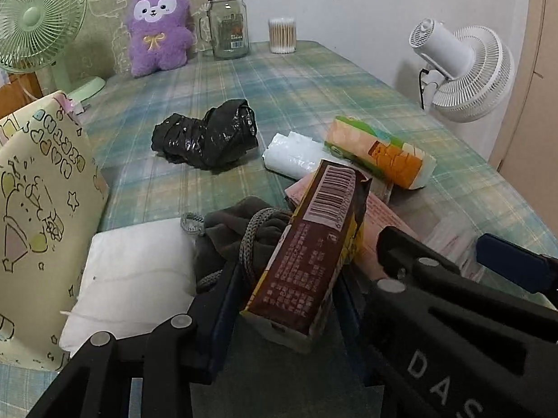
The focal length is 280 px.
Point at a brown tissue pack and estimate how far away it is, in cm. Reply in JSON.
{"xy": [304, 257], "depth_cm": 8.9}
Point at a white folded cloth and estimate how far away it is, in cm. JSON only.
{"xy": [133, 275], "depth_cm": 11.2}
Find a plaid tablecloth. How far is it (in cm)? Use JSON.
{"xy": [282, 90], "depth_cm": 34.0}
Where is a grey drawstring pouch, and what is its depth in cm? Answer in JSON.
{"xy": [232, 239], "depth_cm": 12.5}
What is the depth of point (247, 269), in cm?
10.3
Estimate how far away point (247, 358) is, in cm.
11.2
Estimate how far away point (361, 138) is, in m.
0.176
